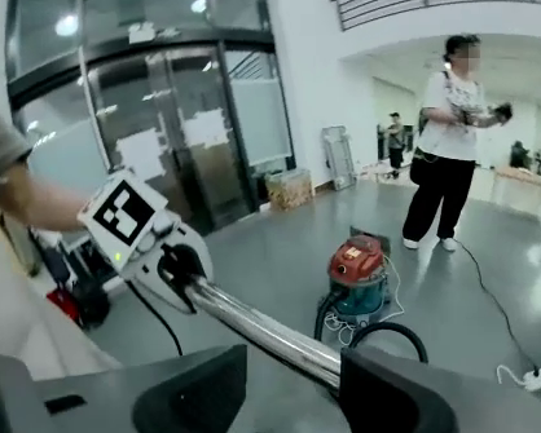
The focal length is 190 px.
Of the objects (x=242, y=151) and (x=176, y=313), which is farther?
(x=242, y=151)

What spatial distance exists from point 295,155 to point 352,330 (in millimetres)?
3046

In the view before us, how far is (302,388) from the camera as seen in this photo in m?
0.691

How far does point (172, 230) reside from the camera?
0.259 metres

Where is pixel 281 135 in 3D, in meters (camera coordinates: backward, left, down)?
(-3.320, -0.171, -1.392)

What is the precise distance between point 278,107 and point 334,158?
128.9cm

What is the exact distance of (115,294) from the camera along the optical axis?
194.9cm

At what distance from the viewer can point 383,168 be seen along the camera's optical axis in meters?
4.491

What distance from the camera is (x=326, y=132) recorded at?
3.321 metres

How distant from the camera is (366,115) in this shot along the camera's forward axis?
3.983m

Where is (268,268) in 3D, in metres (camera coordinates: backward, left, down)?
(-1.718, 0.022, 0.461)

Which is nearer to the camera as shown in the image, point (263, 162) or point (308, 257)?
point (308, 257)

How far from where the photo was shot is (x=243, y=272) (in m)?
1.751

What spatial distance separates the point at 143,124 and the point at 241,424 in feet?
9.614

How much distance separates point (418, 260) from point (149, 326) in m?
2.285

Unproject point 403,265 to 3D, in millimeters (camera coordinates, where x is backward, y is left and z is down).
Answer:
(-1302, -1038, 355)

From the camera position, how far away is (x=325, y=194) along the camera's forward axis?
345.1cm

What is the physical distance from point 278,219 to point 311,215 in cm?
46.0

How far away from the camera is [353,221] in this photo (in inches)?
87.26

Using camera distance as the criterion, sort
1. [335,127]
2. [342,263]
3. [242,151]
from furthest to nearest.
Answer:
[335,127] → [242,151] → [342,263]

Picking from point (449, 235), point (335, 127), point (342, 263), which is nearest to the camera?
point (342, 263)

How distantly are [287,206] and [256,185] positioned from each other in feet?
2.083
